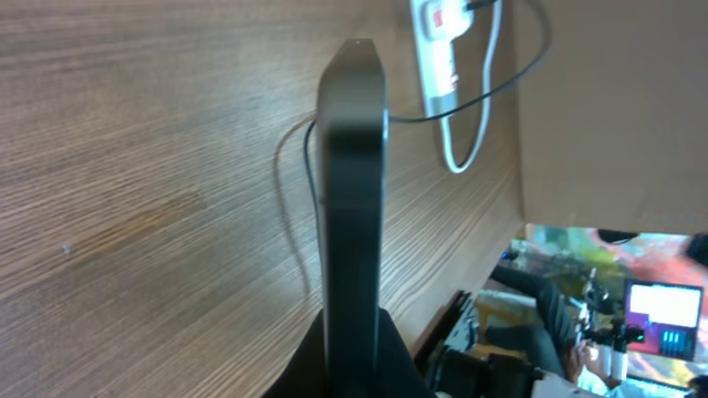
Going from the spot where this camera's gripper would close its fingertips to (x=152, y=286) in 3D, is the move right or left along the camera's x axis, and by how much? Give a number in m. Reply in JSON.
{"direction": "left", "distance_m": 0.136}

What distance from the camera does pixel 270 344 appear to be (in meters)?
0.320

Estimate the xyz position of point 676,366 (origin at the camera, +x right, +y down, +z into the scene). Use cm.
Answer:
(190.7, 98.8, 210.6)

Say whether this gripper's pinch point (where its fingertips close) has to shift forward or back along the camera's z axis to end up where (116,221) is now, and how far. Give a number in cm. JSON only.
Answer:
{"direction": "forward", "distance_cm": 12.6}

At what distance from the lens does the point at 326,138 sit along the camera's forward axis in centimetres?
4.9

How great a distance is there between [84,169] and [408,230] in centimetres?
37.0

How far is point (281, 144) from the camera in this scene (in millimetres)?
314

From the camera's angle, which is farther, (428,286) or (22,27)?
(428,286)

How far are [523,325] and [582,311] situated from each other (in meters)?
0.547

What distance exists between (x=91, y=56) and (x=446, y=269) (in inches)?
20.71

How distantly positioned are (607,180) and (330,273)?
902mm

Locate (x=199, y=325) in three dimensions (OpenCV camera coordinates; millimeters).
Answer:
(-117, 95, 268)

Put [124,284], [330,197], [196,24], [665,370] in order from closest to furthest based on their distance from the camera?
1. [330,197]
2. [124,284]
3. [196,24]
4. [665,370]

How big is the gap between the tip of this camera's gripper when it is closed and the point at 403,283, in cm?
40.5

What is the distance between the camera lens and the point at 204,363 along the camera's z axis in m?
0.273

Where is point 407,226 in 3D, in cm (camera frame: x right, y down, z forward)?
(7.1, 3.5, 48.6)

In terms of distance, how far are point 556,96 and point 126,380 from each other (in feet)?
2.823

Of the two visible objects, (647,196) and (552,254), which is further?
(552,254)

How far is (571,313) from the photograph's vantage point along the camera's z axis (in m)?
1.776

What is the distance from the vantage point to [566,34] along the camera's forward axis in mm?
712

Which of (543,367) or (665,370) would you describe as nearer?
(543,367)

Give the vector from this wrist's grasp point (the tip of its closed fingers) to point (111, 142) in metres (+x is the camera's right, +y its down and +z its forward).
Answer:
(-0.147, -0.069, 0.121)

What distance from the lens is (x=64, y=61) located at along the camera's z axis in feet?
0.646

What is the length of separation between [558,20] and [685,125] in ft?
1.006

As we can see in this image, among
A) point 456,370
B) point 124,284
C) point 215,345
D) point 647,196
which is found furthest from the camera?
point 647,196

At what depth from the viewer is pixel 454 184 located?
23.04 inches

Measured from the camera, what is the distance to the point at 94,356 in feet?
0.713
